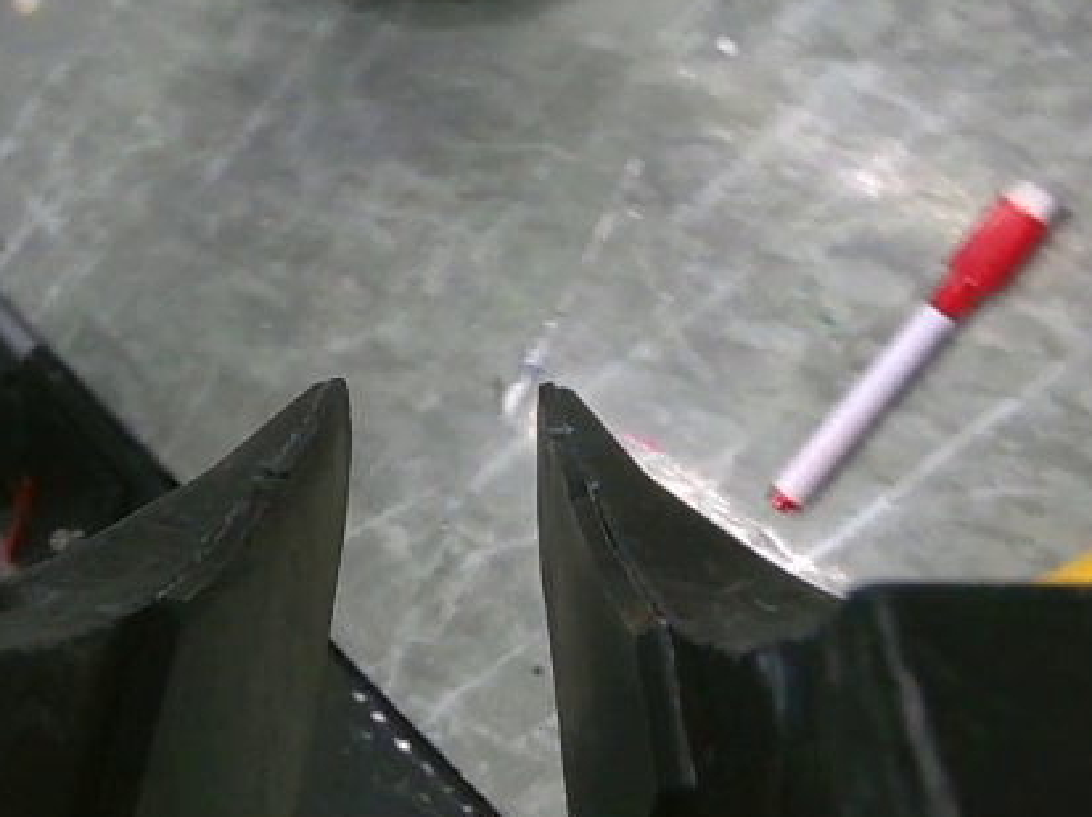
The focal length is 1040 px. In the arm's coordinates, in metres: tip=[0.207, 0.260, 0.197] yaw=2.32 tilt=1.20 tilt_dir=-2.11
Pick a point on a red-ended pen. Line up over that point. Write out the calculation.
Red-ended pen: at (1011, 231)
Going straight down, the gripper lands at: (840, 465)
Gap right in the image ≈ 0.051 m
Gap up in the image ≈ 0.058 m
Image right, in the arm's axes = (cos(yaw), sin(yaw)) = (cos(2.32), sin(2.32)) = (-0.681, 0.732)
Image up, in the arm's axes = (-sin(yaw), cos(yaw)) = (-0.732, -0.681)
Move = gap right × image right + gap up × image up = 0.051 × (-0.681, 0.732) + 0.058 × (-0.732, -0.681) = (-0.077, -0.002) m
New position = tip + move = (0.207, 0.260) + (-0.077, -0.002) = (0.130, 0.258) m
Distance to move = √((-0.077)² + (-0.002)²) = 0.077 m
Lined up to begin with (within 0.02 m)? 0.077 ≥ 0.02, so no
